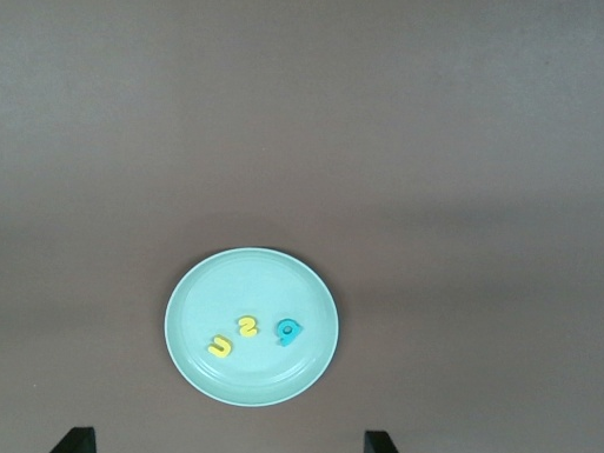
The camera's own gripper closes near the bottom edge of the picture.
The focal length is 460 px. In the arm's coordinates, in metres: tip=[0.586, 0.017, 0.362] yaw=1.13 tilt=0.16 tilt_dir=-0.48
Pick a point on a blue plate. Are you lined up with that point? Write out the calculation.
Blue plate: at (263, 360)
Going straight down, the gripper lands at: (252, 239)
Gap right in the picture ≈ 0.010 m
Gap up in the picture ≈ -0.150 m
Picture right, in the arm's axes = (cos(yaw), sin(yaw)) = (cos(1.13), sin(1.13)) = (0.427, 0.904)
Picture up, in the arm's axes = (-sin(yaw), cos(yaw)) = (-0.904, 0.427)
Move = gap right * picture right + gap up * picture up = 0.010 * (0.427, 0.904) + (-0.150) * (-0.904, 0.427) = (0.140, -0.055) m
New position = tip + move = (0.586, 0.017) + (0.140, -0.055) = (0.726, -0.038) m
Length of the move = sqrt(0.140^2 + (-0.055)^2) = 0.150 m
Lined up (within 0.02 m)? 0.150 >= 0.02, so no
